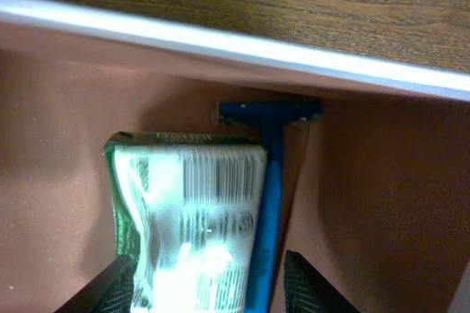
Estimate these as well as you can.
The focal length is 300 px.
- What translation of the gripper, in its own frame, lands the fingertips on the green-and-white Dettol soap pack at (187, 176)? (Unit: inches) Leave out the unit. Positive means right and down and forward.
= -0.1, -1.0, +0.6
